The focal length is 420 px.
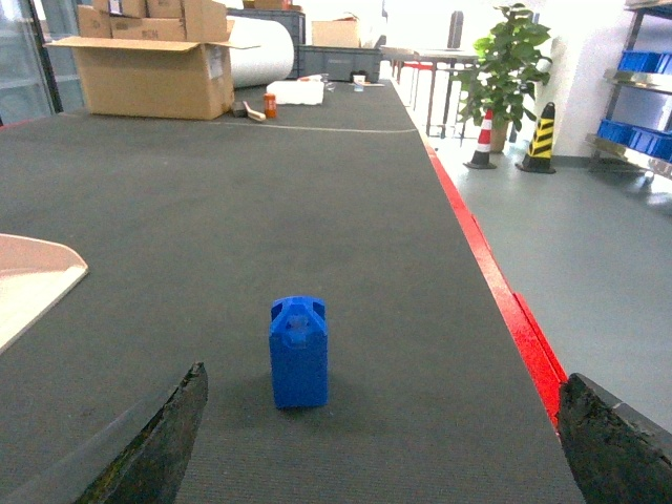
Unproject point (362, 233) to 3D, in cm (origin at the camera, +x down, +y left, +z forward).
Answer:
(-4.5, -2.9, 71.0)

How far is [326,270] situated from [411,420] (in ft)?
0.906

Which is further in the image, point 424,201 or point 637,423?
point 424,201

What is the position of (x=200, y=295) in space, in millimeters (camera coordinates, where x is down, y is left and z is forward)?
(44, 180, 520)

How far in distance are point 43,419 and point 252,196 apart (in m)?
0.571

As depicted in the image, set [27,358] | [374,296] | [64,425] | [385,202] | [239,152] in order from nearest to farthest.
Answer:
1. [64,425]
2. [27,358]
3. [374,296]
4. [385,202]
5. [239,152]

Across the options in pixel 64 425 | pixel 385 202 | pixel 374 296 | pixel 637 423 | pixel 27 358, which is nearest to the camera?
pixel 637 423

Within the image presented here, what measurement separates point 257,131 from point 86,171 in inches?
21.81

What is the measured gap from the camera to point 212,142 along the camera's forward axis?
47.85 inches

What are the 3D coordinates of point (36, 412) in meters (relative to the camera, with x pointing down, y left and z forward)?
(0.128, 0.260, 0.350)

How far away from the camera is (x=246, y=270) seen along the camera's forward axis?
1.904 ft

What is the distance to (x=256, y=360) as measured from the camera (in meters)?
0.413

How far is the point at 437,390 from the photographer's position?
387 mm

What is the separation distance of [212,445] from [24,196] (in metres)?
0.746

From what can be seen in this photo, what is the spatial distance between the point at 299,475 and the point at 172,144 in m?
1.090

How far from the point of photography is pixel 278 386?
34.7 centimetres

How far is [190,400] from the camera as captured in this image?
0.086 m

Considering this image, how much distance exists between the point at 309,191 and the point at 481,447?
0.655 meters

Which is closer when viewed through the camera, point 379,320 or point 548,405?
point 548,405

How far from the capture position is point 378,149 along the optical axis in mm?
1217

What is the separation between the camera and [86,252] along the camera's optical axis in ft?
1.999

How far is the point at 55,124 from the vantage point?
1.355 metres

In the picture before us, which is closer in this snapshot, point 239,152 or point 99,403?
point 99,403
